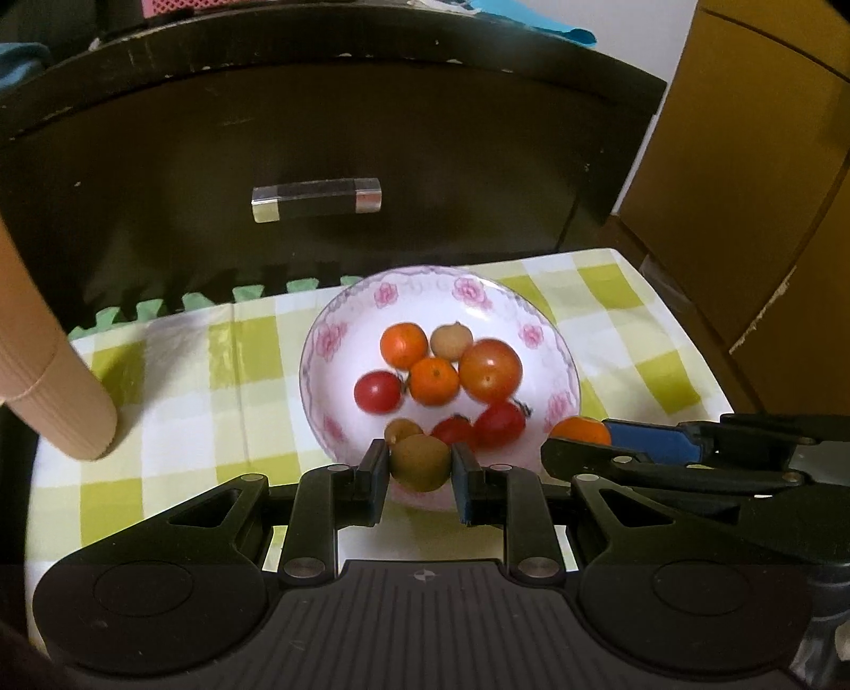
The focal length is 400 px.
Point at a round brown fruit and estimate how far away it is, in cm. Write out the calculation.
Position in the image: (420, 460)
Endpoints: (420, 434), (420, 491)
Apparent span = 491 - 434 = 57 px
Physical span ≈ 2.2 cm
Distance from the camera = focal length × physical span / apparent span = 400 × 2.2 / 57 = 15.4 cm
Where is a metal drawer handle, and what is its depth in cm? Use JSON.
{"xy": [349, 195], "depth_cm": 24.7}
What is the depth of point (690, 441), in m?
0.136
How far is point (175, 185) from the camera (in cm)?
21.2
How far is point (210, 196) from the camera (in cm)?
22.9
